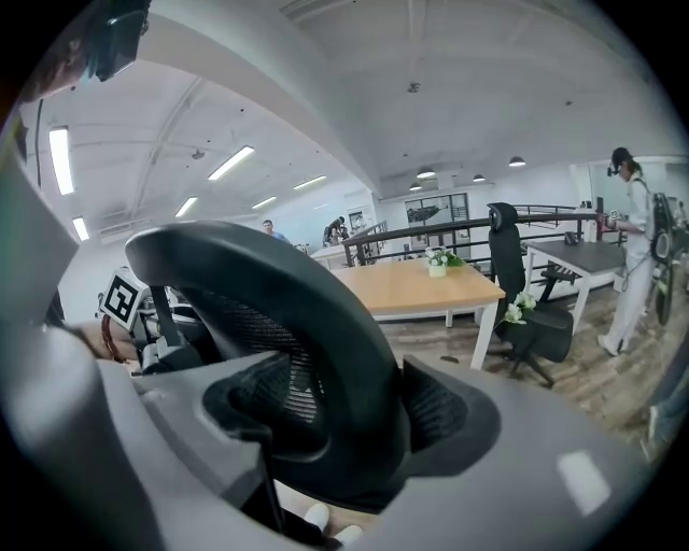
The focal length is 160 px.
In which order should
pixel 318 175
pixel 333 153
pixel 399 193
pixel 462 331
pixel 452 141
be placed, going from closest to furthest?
pixel 462 331, pixel 333 153, pixel 452 141, pixel 318 175, pixel 399 193

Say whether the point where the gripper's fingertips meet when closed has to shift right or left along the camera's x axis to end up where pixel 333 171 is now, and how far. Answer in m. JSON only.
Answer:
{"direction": "left", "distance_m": 0.458}

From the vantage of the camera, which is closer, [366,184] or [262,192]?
[366,184]

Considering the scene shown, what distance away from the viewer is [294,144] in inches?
136.07

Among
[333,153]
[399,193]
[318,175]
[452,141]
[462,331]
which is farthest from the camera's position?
[399,193]

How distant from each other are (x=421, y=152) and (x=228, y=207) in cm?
716.9

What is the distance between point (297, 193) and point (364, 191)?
2609 millimetres

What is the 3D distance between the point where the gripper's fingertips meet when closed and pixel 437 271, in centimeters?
98.6

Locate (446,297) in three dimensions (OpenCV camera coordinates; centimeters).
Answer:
(48.3, 11.2, 70.9)

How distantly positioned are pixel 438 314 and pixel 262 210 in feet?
24.17

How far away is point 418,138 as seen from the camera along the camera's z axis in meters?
3.63

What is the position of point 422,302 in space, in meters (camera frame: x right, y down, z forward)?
(0.367, 0.137, 0.731)

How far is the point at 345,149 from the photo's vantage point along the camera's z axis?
1.81 m

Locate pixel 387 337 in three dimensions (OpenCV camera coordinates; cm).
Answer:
(43.5, 67.1, 163.6)

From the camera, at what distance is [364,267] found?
1.50 m

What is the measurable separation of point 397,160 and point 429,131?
1.91 m

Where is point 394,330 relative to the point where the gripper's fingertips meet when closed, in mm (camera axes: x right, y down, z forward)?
(540, 570, 1588)

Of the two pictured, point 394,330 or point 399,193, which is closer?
point 394,330

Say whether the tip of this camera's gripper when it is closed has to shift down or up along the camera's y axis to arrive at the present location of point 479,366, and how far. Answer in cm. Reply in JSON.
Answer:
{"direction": "down", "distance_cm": 52.0}

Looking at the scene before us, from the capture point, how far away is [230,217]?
5.16 metres

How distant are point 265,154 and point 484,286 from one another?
16.825 feet

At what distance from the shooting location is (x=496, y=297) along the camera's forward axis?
2.002ft

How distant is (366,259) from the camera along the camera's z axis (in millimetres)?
1777

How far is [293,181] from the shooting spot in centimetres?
555.5

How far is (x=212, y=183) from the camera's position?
363.8cm

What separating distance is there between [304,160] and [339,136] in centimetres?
370.9

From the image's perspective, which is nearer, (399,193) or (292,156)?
(292,156)
